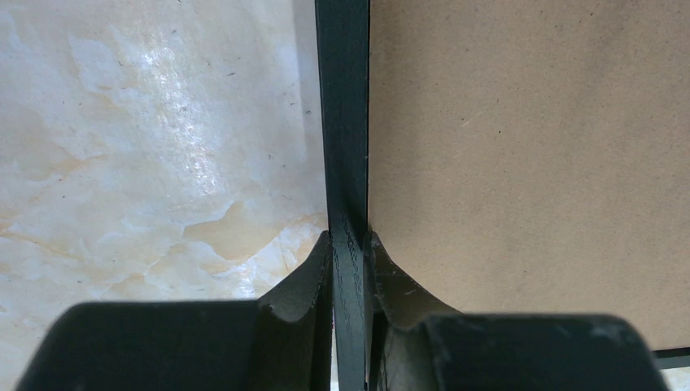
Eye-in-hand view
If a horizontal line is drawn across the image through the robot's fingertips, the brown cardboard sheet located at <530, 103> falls above it.
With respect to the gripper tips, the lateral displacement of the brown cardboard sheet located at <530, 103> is 6.6 cm to the right.
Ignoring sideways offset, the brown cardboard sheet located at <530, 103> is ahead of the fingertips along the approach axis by 2.6 cm.
